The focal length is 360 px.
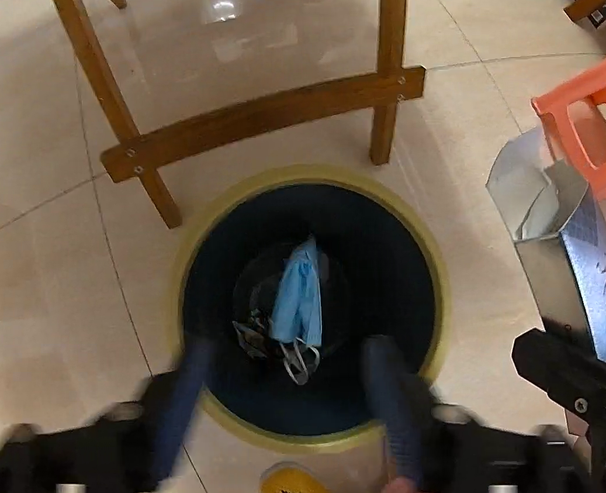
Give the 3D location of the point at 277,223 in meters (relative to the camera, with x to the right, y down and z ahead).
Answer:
(-0.028, -0.027, 0.408)

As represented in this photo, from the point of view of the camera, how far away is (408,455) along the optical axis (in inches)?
2.82

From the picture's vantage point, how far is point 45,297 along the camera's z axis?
1.608 feet

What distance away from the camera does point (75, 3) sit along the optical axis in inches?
8.99

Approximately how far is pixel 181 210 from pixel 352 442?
410mm

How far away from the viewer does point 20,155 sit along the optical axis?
0.514 m

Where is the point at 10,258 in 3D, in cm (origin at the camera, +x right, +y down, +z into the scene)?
(-52.6, 1.9, 49.0)

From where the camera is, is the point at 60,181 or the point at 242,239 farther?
the point at 60,181

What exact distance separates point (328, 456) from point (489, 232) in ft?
1.509

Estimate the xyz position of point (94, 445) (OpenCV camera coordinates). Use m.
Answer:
(-0.044, 0.043, 0.059)

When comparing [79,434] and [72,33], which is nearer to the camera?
[79,434]

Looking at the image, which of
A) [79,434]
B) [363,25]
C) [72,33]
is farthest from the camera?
[363,25]

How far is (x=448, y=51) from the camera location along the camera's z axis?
617 mm

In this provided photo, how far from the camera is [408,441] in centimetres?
7.4

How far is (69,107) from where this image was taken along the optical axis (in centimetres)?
53.4

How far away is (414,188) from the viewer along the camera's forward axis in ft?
1.854

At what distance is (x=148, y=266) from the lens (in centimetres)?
51.3

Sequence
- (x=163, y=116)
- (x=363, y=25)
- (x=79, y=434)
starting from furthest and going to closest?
(x=363, y=25) → (x=163, y=116) → (x=79, y=434)

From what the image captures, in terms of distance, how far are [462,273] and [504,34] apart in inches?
23.43

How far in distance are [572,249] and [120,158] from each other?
42.0cm

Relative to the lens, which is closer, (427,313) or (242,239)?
(427,313)

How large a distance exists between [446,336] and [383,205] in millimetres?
126

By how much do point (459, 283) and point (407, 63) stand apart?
0.414m
